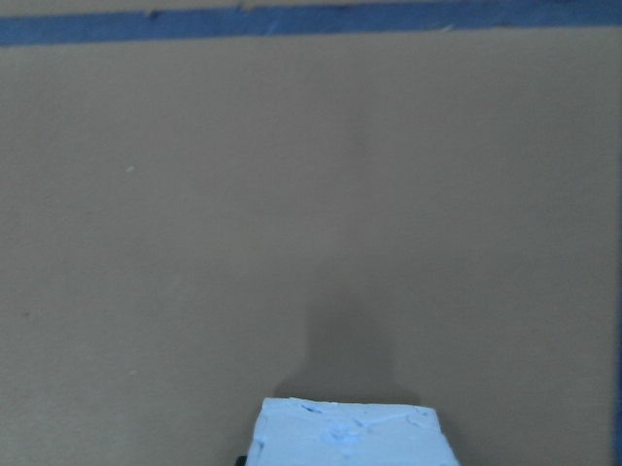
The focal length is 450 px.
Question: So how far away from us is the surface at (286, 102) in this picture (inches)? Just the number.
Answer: 6.1

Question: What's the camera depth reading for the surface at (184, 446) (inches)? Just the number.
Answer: 6.4

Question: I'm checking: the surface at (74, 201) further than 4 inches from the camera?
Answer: yep

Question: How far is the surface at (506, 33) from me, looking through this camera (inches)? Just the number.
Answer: 6.0

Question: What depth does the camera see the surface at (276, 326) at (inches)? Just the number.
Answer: 6.3

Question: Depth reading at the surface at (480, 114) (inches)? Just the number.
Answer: 6.1

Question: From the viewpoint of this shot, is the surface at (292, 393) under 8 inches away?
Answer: yep

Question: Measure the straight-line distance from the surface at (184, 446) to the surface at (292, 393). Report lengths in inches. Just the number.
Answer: 1.7

